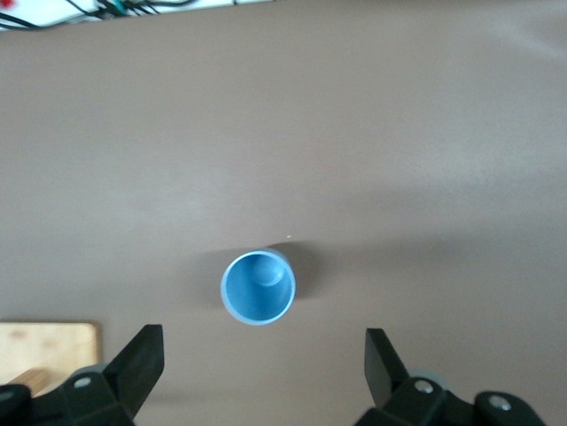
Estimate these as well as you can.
How far are the pincers' tips from the cup at (259, 280)? A rough figure will do. Answer: 31 centimetres
